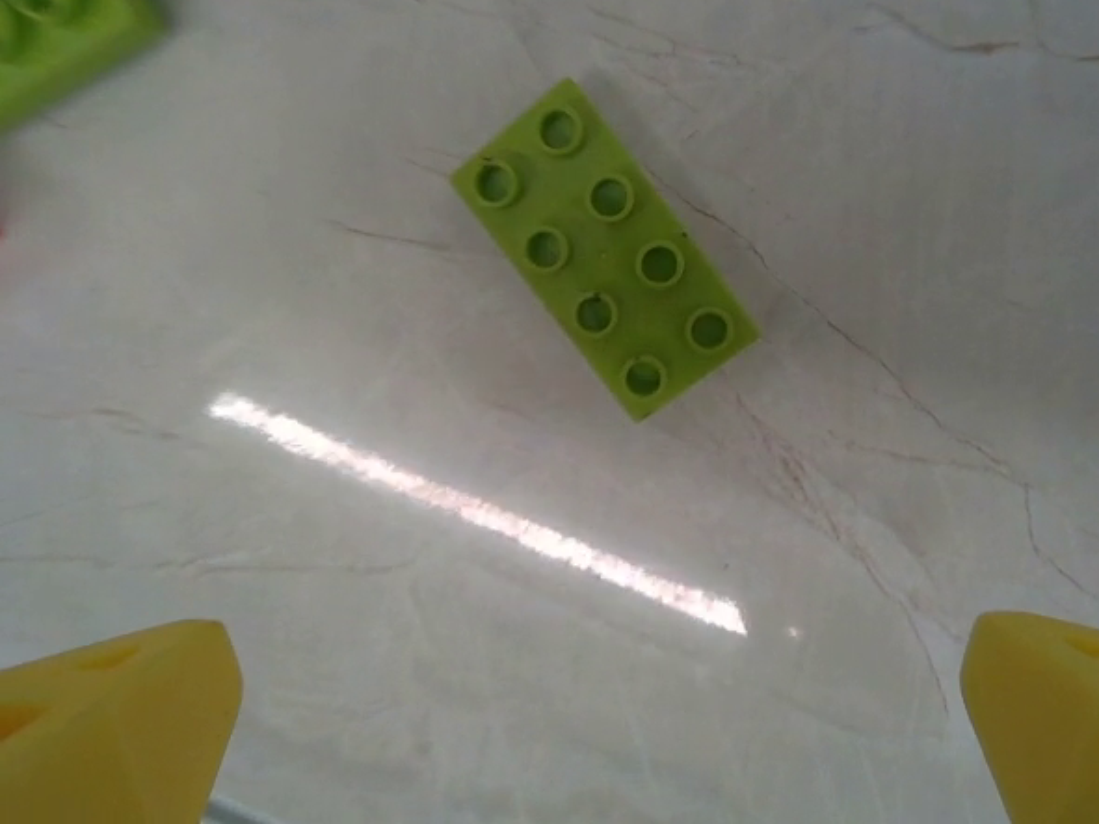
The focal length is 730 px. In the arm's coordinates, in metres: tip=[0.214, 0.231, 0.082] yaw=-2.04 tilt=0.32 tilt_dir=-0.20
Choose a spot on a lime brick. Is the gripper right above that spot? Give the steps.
Lime brick: at (560, 192)
Spot straight below the gripper: (624, 486)
Offset right in the image ≈ -0.012 m
Offset up in the image ≈ 0.063 m
Image right, in the arm's axes = (cos(yaw), sin(yaw)) = (cos(-2.04), sin(-2.04)) = (-0.452, -0.892)
Image up, in the arm's axes = (-sin(yaw), cos(yaw)) = (0.892, -0.452)
Move = offset right × image right + offset up × image up = -0.012 × (-0.452, -0.892) + 0.063 × (0.892, -0.452) = (0.062, -0.018) m
New position = tip + move = (0.214, 0.231) + (0.062, -0.018) = (0.276, 0.213) m
Length of the move = √(0.062² + (-0.018)²) = 0.065 m
Lined up (within 0.02 m)? 0.065 ≥ 0.02, so no
